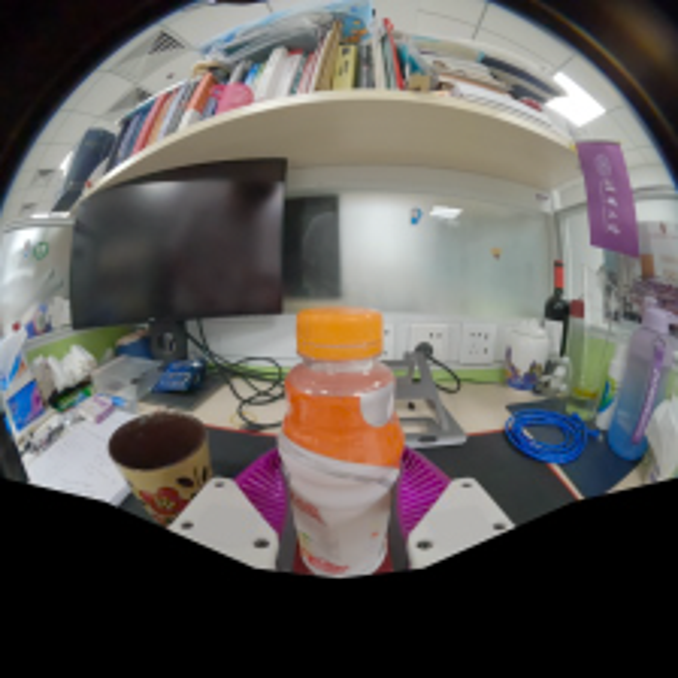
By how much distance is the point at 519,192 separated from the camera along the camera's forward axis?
44.1 centimetres

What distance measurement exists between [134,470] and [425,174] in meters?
0.65

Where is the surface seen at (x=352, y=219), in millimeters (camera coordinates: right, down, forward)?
(25, -246, 512)

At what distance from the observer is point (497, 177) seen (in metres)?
0.43

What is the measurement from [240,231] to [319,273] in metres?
0.18

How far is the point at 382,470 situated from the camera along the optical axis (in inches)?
3.88

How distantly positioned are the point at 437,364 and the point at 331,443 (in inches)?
17.48

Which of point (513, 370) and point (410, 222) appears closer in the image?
point (513, 370)

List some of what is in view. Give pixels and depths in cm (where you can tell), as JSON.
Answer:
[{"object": "blue cable coil", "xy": [546, 437]}, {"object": "orange-capped bottle", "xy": [343, 440], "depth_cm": 9.6}, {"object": "dark monitor", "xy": [183, 243], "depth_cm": 42.0}, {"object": "white desk", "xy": [255, 416], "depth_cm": 40.9}, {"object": "dark cup", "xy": [158, 461]}]

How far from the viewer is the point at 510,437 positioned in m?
0.30

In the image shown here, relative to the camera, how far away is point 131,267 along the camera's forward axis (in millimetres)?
395

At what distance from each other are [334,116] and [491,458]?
0.53 metres

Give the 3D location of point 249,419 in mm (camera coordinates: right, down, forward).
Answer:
(-146, 131, 394)

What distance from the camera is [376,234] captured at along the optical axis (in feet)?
1.69

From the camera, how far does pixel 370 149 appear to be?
1.321ft

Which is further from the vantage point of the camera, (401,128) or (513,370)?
(513,370)

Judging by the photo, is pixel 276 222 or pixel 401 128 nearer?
pixel 401 128

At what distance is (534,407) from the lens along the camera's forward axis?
37.5 cm
